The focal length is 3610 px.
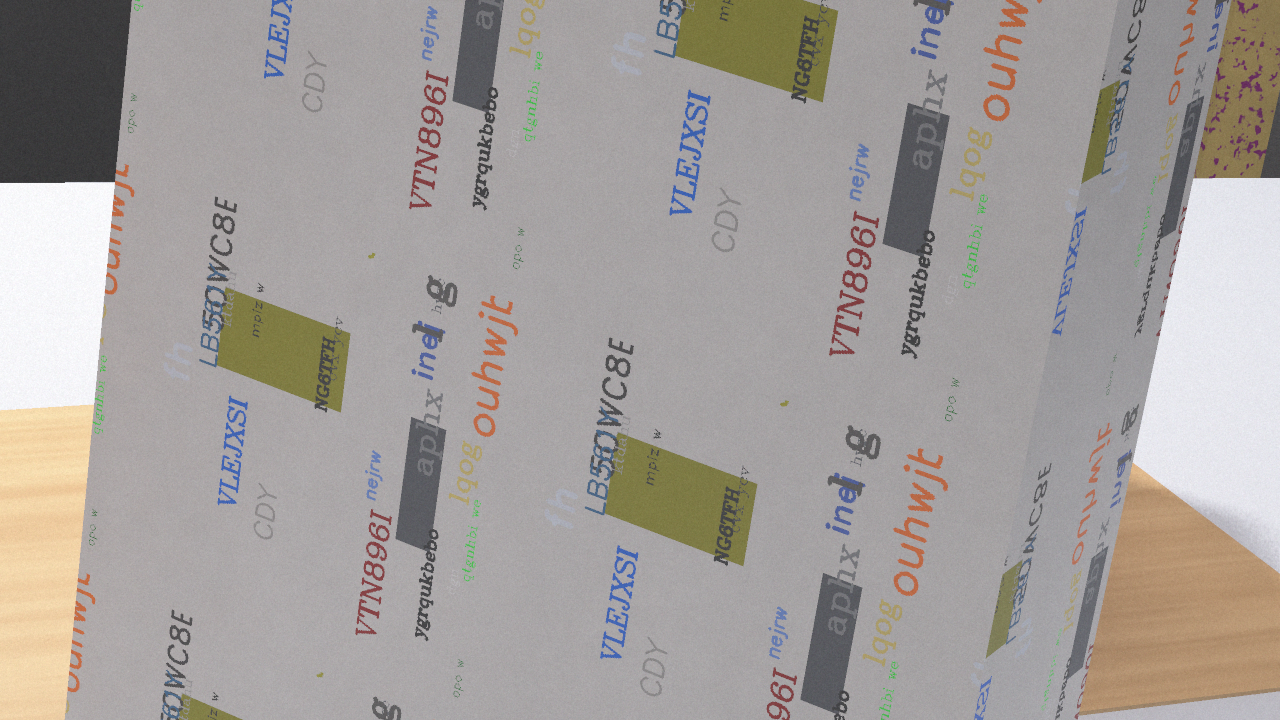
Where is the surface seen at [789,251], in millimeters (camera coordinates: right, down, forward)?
(25, -18, 602)

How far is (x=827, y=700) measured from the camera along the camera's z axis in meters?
0.62

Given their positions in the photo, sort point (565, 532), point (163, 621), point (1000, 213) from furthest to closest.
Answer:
point (163, 621) → point (565, 532) → point (1000, 213)

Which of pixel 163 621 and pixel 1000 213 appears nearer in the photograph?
pixel 1000 213

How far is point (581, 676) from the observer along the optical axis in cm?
64.7

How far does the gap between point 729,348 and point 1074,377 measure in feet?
0.19

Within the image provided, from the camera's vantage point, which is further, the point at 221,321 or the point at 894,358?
the point at 221,321

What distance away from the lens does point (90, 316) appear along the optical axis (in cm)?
101.1

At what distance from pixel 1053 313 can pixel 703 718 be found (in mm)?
106

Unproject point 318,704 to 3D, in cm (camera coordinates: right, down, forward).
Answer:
(-6.1, 6.5, 68.1)

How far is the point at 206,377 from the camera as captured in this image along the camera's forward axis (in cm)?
67.3

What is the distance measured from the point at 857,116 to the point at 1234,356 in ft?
1.78

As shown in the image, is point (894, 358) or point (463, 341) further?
point (463, 341)

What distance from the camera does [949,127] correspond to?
58.1cm

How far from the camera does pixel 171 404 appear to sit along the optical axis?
679 mm

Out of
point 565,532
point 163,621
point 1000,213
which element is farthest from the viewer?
point 163,621

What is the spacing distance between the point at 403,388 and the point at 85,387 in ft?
1.09

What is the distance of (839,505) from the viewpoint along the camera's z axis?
610 mm

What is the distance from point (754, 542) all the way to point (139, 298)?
13.4 centimetres

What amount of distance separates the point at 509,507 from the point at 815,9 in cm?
11.4

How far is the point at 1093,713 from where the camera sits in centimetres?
87.2

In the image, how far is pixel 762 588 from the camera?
2.043 ft

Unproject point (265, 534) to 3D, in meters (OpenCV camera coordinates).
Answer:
(-0.070, 0.033, 0.676)
